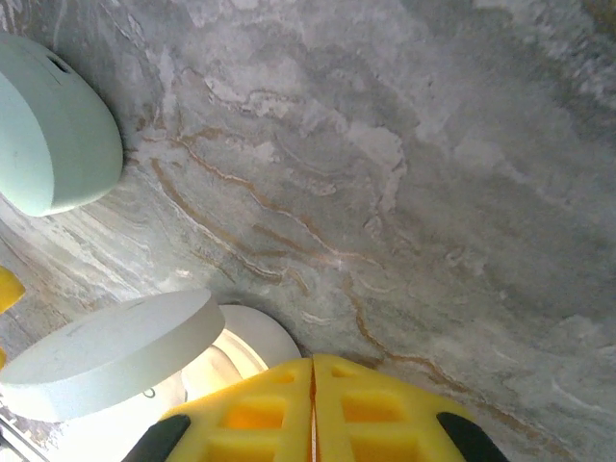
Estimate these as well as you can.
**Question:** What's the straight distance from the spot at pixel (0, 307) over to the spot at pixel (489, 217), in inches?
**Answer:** approximately 7.4 in

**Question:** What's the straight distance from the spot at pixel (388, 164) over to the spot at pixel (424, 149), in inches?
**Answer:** approximately 0.3 in

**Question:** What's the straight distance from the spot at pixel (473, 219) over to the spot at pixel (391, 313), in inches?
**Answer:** approximately 1.2 in

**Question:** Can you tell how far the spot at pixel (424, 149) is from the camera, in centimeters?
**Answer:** approximately 7.2 cm

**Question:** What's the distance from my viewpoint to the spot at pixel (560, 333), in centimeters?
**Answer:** approximately 7.0 cm

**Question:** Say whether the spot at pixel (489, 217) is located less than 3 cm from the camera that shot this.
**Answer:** no

